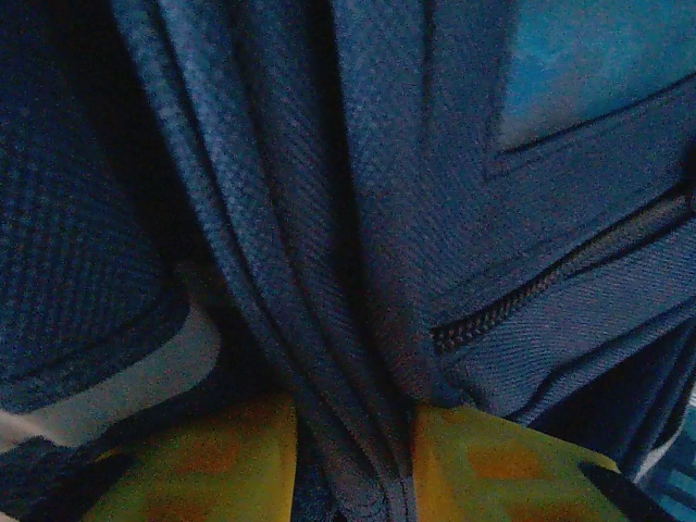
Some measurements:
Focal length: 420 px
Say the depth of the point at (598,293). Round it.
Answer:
Close to 10 centimetres.
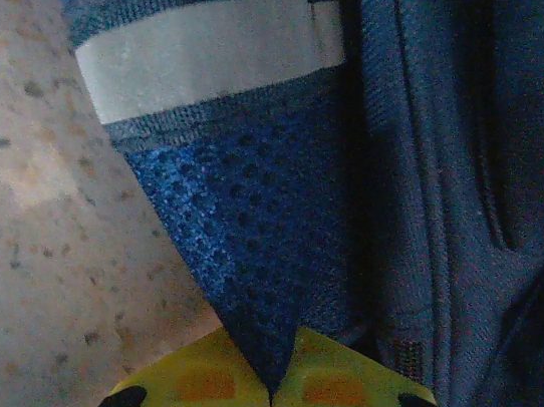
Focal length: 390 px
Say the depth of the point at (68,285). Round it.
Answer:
Close to 8 centimetres.
